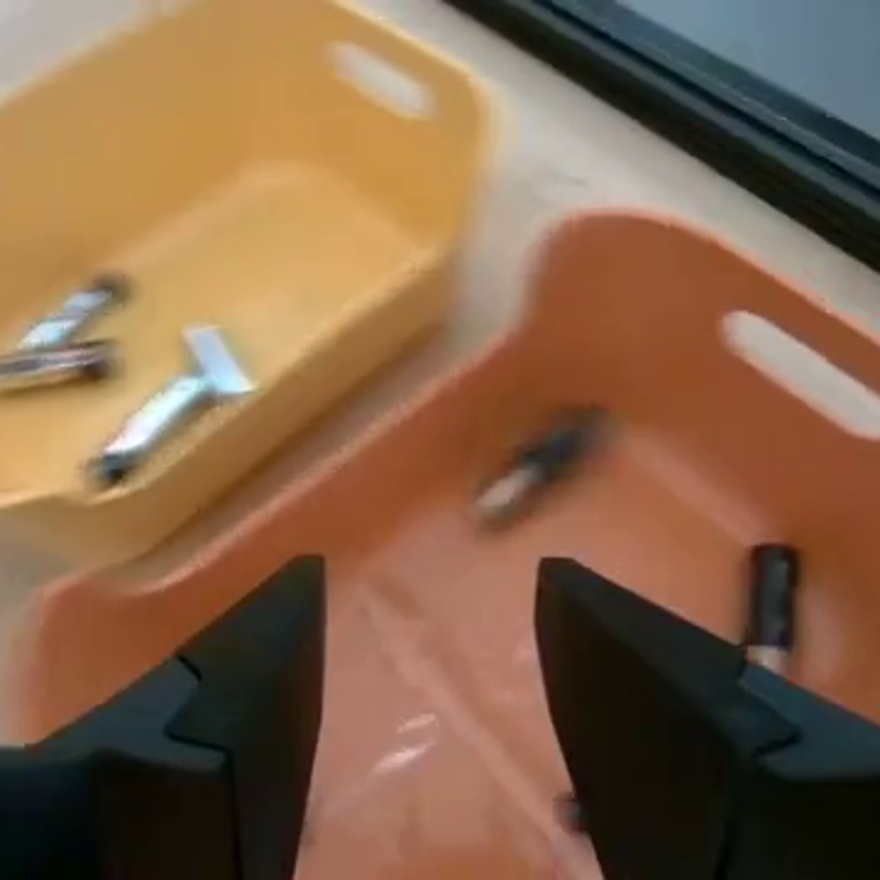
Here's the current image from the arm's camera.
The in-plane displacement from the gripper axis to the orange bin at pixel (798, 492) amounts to 0.110 meters right and 0.034 meters down.
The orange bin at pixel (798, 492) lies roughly 0.156 meters from the fingertips.
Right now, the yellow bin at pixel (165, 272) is 0.237 meters from the gripper tips.
